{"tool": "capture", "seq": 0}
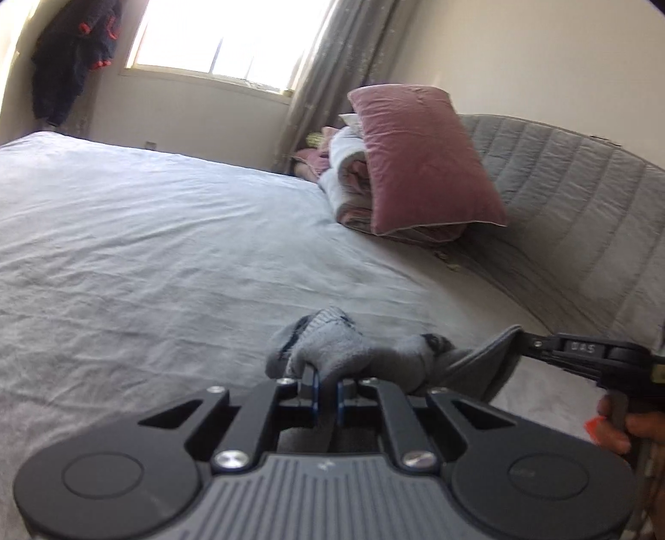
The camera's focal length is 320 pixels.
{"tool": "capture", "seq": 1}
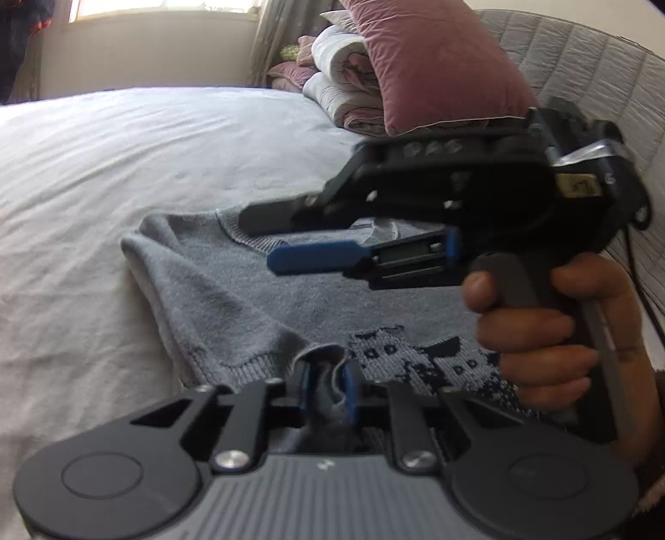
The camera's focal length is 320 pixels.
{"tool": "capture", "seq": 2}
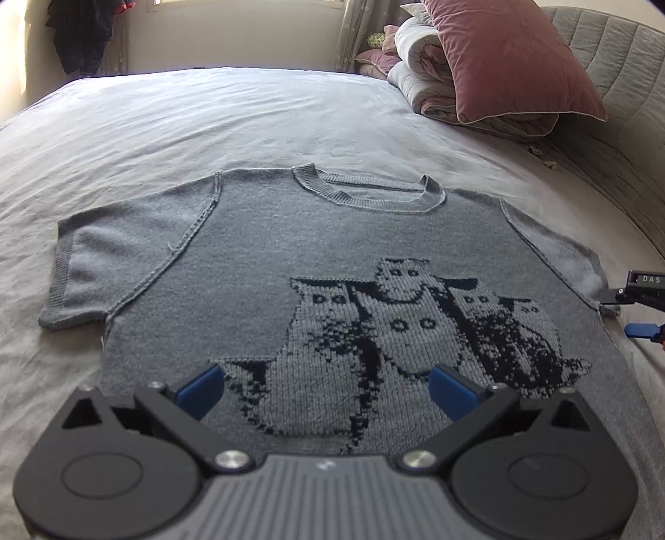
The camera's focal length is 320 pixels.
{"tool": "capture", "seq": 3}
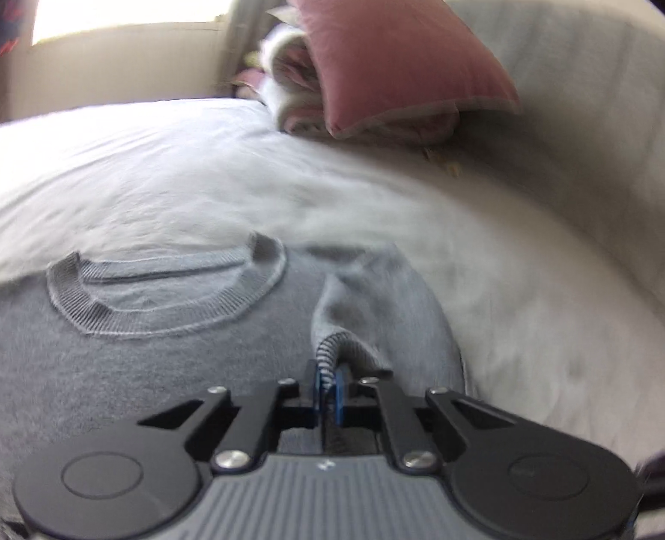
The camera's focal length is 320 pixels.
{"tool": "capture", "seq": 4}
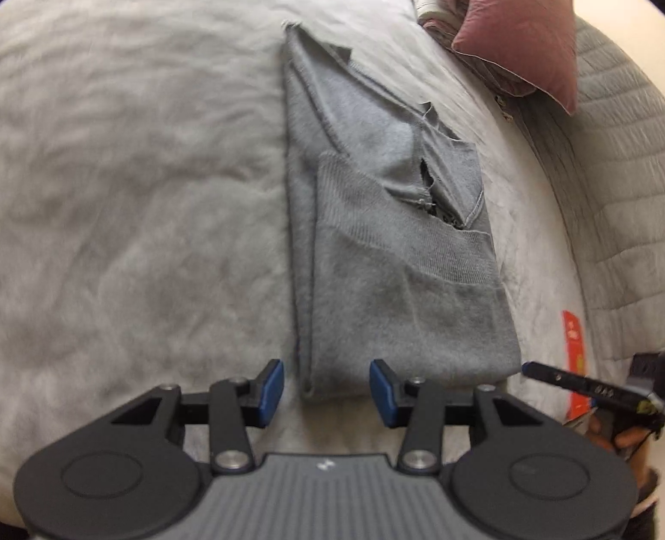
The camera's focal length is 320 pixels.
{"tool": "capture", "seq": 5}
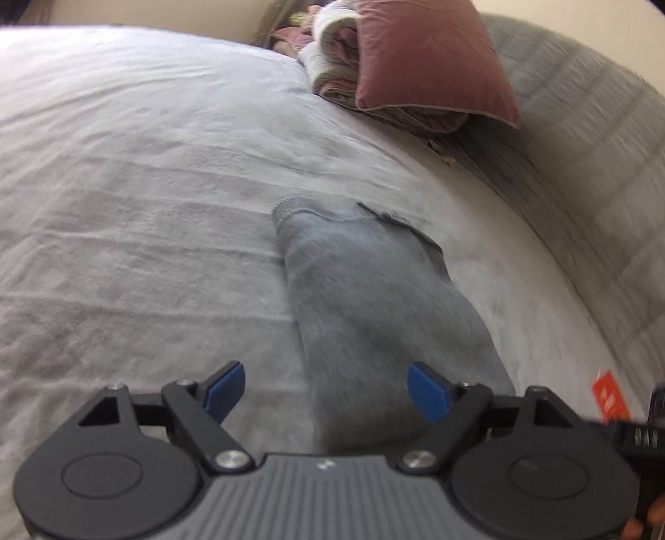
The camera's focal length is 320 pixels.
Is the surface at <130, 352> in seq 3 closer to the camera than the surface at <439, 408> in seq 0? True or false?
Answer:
False.
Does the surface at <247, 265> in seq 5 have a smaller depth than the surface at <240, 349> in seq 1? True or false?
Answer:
False.
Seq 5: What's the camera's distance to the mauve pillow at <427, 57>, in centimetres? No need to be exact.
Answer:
59
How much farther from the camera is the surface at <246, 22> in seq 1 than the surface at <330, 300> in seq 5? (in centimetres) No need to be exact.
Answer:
145
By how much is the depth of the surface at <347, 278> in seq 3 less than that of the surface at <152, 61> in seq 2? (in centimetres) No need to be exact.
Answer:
147
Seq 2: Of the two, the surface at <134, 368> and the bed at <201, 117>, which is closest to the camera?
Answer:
surface at <134, 368>
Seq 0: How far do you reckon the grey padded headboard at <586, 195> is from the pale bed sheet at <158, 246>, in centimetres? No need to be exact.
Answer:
116
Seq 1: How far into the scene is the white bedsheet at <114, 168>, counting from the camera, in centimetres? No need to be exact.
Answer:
34
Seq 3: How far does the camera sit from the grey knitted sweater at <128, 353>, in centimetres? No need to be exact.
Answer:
15
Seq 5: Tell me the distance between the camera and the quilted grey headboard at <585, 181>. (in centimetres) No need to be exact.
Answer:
59
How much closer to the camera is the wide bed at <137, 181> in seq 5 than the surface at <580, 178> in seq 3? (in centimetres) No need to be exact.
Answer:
26
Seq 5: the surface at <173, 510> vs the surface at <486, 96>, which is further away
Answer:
surface at <486, 96>
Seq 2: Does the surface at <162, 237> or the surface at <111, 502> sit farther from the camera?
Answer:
surface at <162, 237>
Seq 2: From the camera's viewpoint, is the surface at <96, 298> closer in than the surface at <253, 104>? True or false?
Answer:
True.
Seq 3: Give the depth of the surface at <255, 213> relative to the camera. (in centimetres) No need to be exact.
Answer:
31
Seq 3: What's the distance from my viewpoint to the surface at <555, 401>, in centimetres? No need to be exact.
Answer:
19
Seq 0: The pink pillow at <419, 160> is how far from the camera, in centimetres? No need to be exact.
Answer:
86
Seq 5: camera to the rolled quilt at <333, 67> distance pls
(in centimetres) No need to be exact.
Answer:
76
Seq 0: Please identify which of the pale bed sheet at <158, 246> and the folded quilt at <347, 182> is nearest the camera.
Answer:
pale bed sheet
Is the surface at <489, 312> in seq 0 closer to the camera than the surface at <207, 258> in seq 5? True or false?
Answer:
False.
